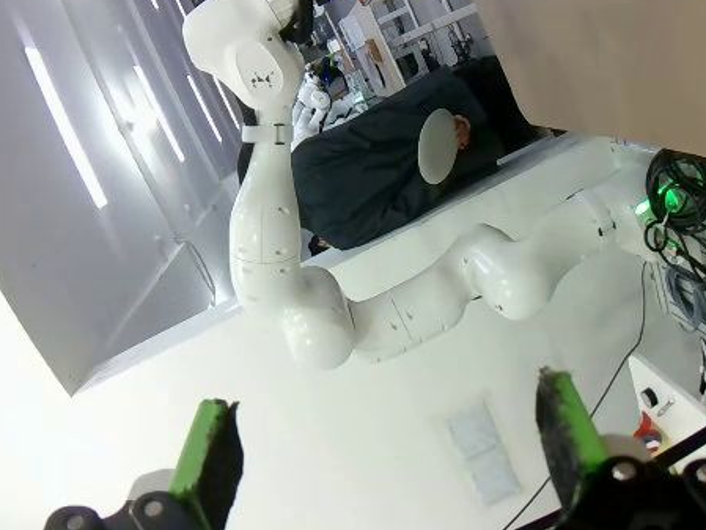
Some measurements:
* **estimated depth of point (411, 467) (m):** 1.75
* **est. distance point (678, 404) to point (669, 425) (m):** 0.10
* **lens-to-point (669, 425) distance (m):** 1.13
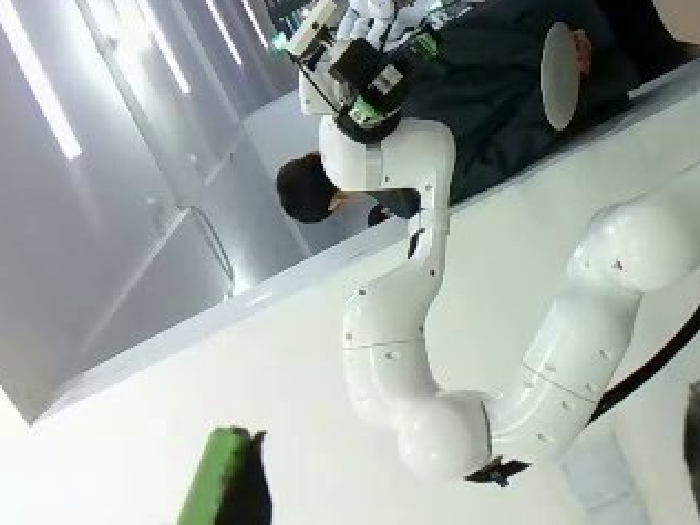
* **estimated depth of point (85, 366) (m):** 2.50
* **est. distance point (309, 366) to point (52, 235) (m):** 1.46
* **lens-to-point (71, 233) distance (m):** 2.90
